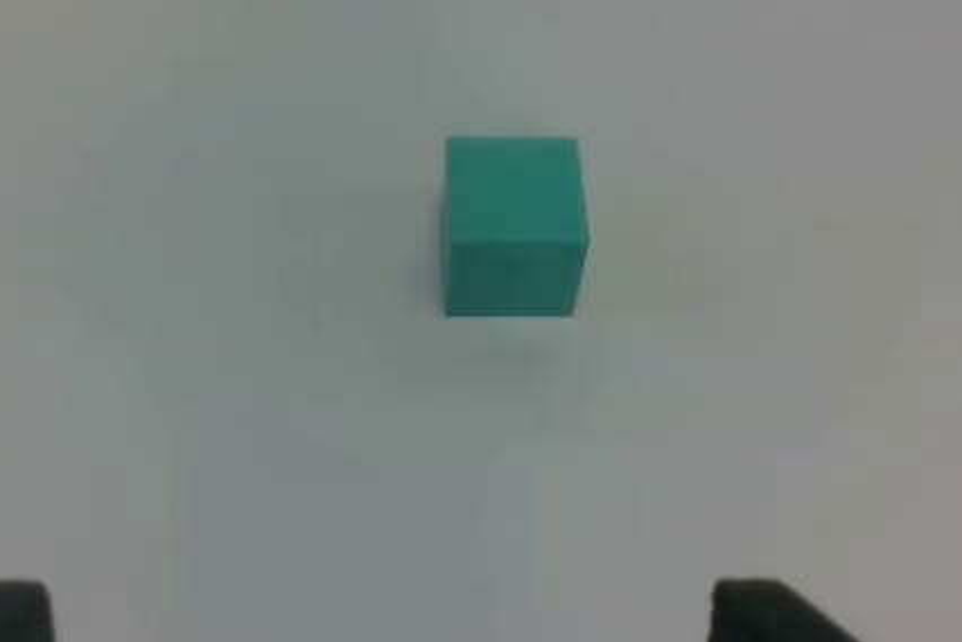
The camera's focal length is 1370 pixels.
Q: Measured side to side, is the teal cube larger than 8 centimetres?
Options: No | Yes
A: No
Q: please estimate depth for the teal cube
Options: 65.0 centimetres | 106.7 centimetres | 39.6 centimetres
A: 39.6 centimetres
